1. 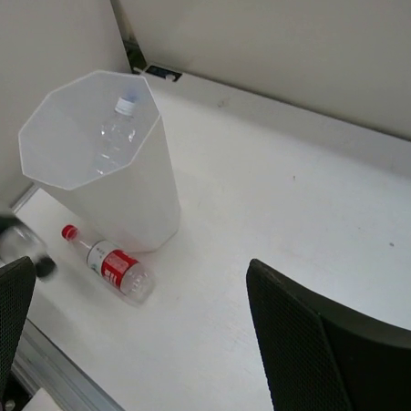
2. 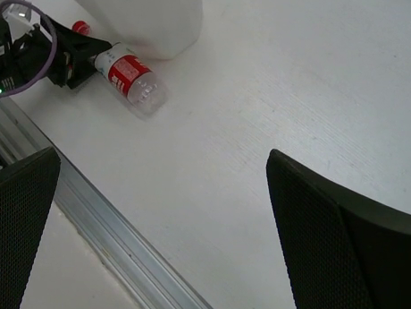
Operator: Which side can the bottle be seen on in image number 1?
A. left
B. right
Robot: A. left
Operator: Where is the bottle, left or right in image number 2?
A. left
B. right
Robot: A. left
